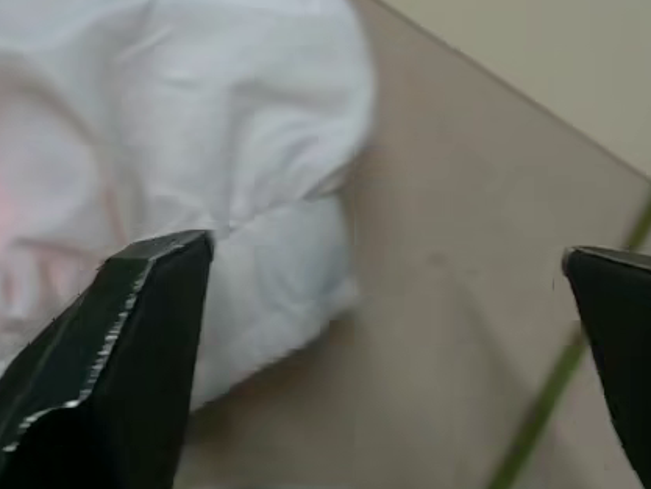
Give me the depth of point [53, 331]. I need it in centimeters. 6.8cm
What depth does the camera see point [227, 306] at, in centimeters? 11.5cm
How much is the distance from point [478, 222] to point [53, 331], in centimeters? 14.2cm
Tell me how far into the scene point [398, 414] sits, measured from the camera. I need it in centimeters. 15.0cm
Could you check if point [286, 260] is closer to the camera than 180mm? Yes
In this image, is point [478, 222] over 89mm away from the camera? Yes
